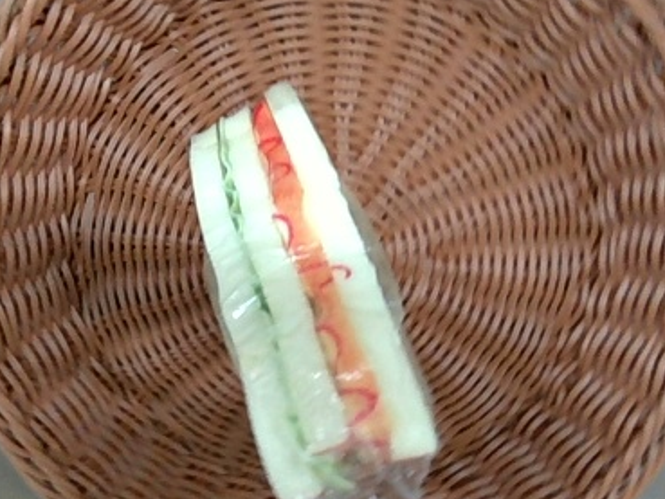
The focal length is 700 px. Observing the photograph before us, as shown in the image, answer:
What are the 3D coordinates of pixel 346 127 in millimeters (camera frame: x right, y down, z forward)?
(5, -49, 283)

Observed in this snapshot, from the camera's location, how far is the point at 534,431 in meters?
0.297

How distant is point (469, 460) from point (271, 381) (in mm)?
141

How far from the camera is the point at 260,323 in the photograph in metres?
0.213

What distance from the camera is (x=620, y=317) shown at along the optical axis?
28.3 cm

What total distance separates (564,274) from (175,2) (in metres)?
0.191

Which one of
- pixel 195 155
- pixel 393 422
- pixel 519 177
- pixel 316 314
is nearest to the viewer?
pixel 393 422

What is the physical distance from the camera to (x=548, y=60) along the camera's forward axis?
27.7 cm

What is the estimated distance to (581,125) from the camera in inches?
11.18

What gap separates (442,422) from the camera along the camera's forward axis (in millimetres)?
305

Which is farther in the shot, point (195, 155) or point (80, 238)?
point (80, 238)

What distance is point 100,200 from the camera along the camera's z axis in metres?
0.289

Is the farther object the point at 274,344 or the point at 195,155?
the point at 195,155

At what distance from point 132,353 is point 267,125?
0.119 metres

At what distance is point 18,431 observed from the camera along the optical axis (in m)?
0.259

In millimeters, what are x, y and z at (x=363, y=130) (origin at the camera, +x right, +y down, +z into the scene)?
(12, -47, 283)

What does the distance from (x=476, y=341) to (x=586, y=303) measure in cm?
4.8

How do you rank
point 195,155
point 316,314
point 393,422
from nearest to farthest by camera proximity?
point 393,422
point 316,314
point 195,155

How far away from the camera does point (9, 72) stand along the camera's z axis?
247 millimetres

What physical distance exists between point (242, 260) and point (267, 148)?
4.4 cm

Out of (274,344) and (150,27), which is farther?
(150,27)

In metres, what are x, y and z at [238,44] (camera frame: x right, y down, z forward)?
(-0.038, -0.081, 0.281)

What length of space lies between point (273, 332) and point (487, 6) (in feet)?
0.510
